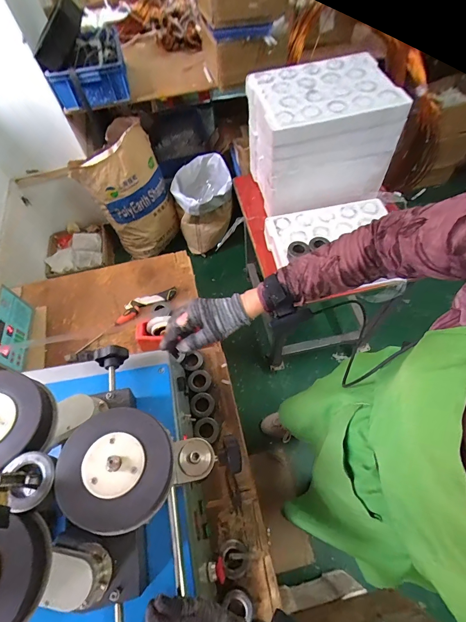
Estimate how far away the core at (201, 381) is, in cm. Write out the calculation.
Edges: (187, 381), (212, 381)
Physical size: about 6.6 cm
Size in the image = 212 - 187 = 25 px
Focal length: about 310 px
Distance = focal length * physical size / size in the image = 310 * 6.6 / 25 = 81.8 cm
